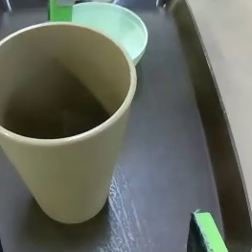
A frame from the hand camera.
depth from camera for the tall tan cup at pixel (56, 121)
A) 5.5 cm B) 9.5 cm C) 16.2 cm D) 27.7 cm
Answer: D
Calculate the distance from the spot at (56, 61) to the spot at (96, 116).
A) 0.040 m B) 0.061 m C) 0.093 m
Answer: B
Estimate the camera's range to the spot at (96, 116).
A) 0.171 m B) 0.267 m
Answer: B
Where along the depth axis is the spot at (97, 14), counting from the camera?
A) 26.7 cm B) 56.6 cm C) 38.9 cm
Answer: C
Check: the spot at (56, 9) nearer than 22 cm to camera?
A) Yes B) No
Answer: B
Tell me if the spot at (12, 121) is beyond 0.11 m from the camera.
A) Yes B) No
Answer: A
